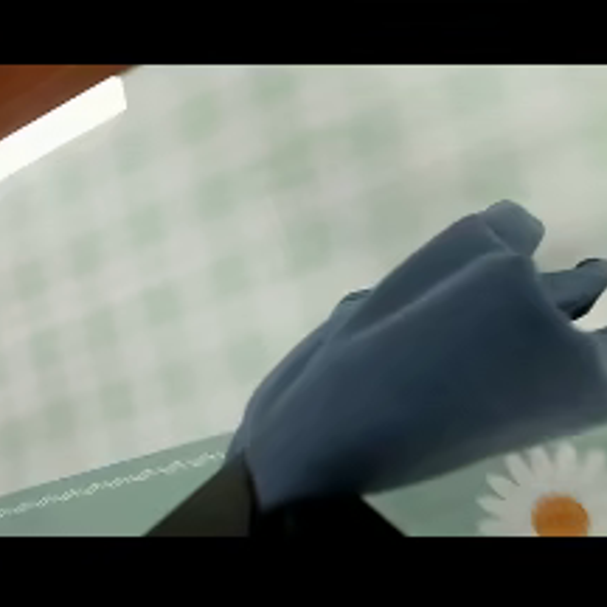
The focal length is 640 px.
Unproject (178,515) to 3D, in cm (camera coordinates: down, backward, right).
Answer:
(4.6, -13.7, -2.7)

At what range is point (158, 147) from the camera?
0.650 meters

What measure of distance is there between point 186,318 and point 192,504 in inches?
19.63

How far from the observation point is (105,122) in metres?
0.678

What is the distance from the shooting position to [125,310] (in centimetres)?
66.1

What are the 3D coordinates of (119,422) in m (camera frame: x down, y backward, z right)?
(0.125, -0.661, -0.193)

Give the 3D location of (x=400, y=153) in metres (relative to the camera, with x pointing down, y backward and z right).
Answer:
(-0.127, -0.559, 0.082)

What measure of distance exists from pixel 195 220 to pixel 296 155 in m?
0.118

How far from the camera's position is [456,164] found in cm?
54.2

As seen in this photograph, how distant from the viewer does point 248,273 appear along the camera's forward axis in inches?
23.98

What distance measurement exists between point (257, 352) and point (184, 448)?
0.422 ft

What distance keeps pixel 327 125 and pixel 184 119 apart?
0.497 ft

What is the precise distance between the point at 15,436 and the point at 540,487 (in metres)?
0.554

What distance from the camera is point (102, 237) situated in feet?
2.203

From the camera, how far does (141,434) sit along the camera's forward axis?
65.1cm

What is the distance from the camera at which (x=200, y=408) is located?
0.626 meters

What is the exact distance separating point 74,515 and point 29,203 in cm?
35.1

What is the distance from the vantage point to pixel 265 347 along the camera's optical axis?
0.600m
